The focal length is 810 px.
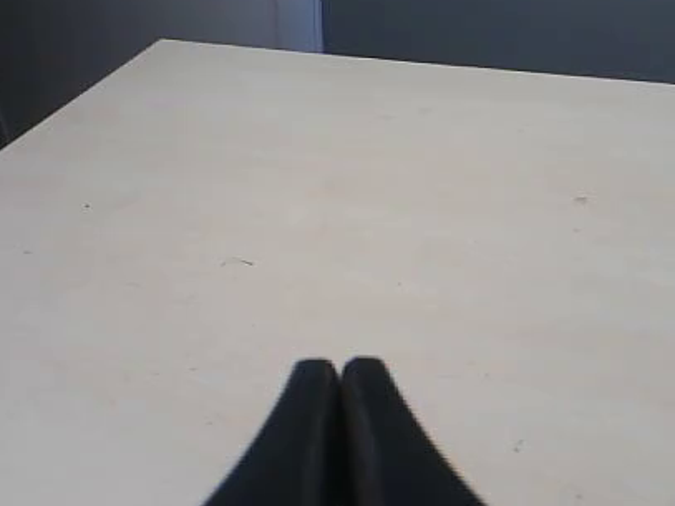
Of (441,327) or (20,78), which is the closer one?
(441,327)

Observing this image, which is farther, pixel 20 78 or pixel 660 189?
pixel 20 78

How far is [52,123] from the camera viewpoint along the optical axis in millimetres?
639

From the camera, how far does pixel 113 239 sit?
498 mm

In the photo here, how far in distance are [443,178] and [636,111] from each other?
0.183 metres

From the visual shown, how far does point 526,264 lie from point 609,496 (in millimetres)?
158

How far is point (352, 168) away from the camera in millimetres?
564

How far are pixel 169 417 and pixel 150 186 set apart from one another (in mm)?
219

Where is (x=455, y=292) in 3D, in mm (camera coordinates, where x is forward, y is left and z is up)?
(445, -64, -21)

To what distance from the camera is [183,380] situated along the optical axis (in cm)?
39.5

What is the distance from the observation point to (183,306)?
1.451 feet

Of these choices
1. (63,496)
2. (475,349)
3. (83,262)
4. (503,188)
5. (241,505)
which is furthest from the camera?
(503,188)

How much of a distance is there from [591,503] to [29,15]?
977 mm

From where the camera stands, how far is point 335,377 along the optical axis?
111 mm

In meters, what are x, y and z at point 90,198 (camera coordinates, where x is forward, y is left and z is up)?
(0.540, 0.164, 0.036)

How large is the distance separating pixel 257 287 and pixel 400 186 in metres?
0.139

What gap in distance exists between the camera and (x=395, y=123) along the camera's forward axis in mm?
621

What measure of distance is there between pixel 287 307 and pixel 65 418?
0.123 metres

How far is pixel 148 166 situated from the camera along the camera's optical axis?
575mm

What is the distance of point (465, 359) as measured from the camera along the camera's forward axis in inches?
15.82

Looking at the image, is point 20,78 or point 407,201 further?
point 20,78

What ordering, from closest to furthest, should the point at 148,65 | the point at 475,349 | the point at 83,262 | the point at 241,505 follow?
the point at 241,505 < the point at 475,349 < the point at 83,262 < the point at 148,65

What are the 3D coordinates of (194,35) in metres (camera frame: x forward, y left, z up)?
(1.006, 0.178, 0.272)
